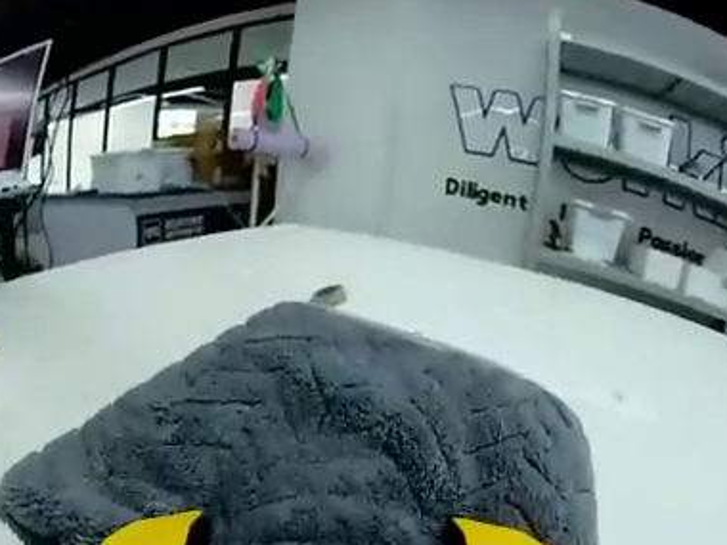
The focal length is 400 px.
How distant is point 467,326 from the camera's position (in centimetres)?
43.0

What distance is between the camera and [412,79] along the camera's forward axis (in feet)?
8.04

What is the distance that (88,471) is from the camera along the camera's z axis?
8.9 cm

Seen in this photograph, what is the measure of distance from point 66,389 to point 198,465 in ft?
0.60

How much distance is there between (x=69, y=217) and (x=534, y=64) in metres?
3.09

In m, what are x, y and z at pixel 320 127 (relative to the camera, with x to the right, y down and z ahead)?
(-0.267, -0.993, 2.614)

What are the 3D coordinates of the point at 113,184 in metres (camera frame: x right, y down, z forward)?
(-1.391, -0.560, 1.963)

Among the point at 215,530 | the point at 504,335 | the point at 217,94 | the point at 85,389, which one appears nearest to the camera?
the point at 215,530

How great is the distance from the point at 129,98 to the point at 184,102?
103.1 centimetres

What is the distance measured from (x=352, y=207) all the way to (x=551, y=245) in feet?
4.26

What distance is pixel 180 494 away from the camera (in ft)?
0.31

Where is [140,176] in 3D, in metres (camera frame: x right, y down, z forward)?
(-1.209, -0.579, 1.970)

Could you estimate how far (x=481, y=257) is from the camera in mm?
2525

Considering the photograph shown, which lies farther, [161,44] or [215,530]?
[161,44]

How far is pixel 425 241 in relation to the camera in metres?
2.64

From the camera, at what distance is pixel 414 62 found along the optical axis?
7.948 ft

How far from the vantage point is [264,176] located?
2.47 metres

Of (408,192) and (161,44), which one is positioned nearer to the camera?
(408,192)

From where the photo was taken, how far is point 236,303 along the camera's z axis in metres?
0.41

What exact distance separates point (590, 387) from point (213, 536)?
34.0cm

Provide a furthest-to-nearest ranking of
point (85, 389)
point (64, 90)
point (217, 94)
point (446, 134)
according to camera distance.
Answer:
point (64, 90) > point (217, 94) > point (446, 134) > point (85, 389)

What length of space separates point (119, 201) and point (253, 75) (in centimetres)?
220.3

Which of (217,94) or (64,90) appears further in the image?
(64,90)
